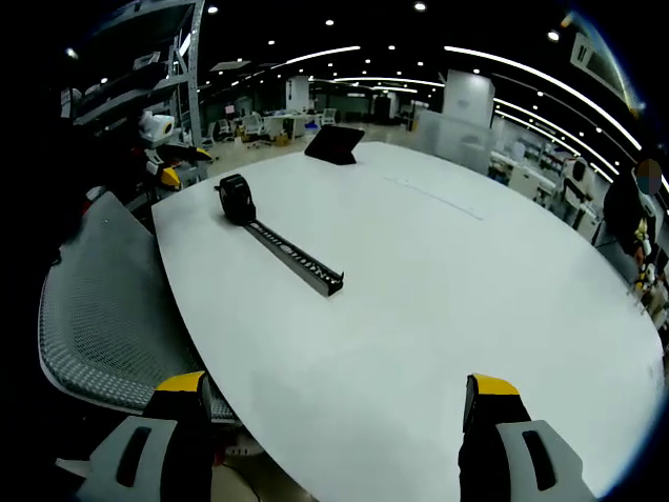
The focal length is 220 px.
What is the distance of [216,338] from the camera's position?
20.5cm

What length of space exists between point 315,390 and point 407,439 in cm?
9.5

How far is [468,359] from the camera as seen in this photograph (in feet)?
0.622

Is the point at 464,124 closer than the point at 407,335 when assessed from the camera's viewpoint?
No

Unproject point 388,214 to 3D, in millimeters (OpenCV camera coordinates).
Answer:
(104, -71, 416)

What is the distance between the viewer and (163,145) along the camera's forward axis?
34.7cm

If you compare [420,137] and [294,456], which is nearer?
[294,456]

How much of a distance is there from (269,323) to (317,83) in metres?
6.527

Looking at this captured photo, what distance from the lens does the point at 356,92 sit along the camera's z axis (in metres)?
4.918

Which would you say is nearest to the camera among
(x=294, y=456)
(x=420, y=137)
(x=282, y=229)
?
(x=294, y=456)

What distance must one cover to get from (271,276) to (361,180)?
1.236 ft

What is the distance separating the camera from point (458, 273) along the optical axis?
0.966 ft

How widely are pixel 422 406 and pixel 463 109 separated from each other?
553.5 centimetres

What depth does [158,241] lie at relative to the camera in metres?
0.356

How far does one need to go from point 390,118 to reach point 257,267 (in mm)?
6088

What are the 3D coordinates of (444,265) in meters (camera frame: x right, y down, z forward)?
(0.165, 0.020, 0.307)

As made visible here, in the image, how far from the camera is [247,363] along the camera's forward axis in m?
0.187

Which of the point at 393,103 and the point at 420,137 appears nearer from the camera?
the point at 420,137

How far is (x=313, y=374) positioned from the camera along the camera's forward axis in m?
0.184

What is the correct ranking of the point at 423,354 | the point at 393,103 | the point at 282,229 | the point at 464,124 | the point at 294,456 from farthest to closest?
the point at 393,103
the point at 464,124
the point at 282,229
the point at 423,354
the point at 294,456

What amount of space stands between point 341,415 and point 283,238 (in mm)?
253

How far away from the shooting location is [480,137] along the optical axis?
0.901 meters

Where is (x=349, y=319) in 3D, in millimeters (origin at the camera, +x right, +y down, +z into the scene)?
(16, 74, 234)
